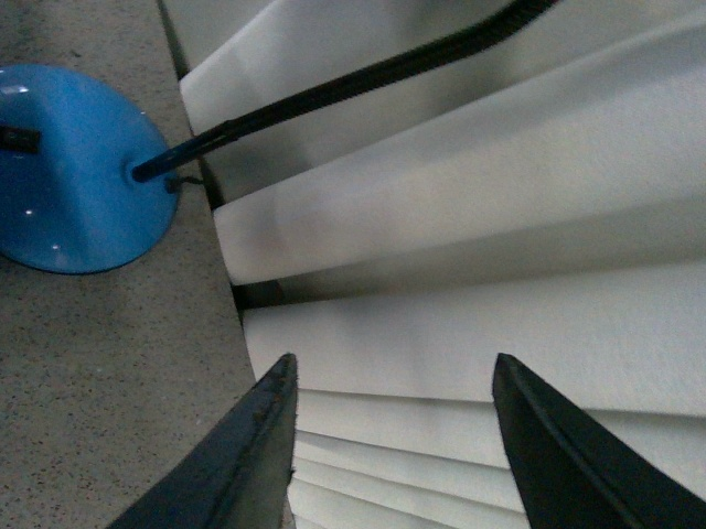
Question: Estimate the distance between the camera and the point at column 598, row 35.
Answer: The camera is 19.4 cm from the point at column 598, row 35.

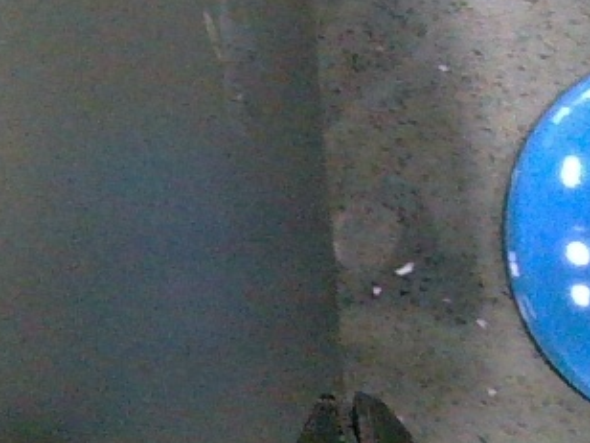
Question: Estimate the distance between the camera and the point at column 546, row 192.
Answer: The camera is 27.2 cm from the point at column 546, row 192.

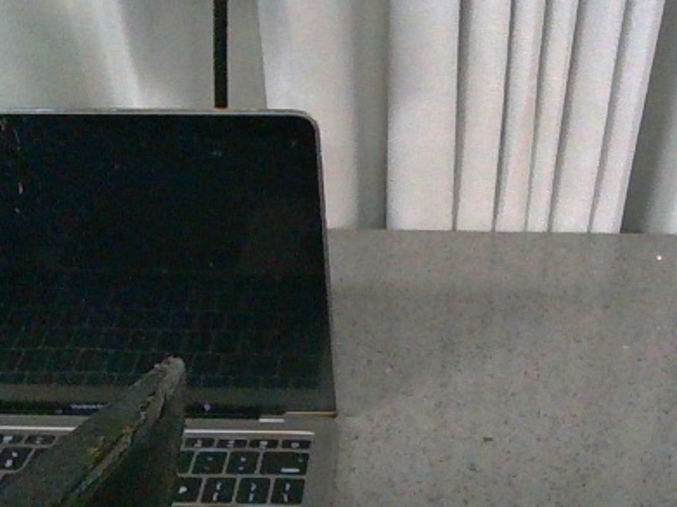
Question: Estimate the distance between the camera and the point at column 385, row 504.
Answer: The camera is 38.7 cm from the point at column 385, row 504.

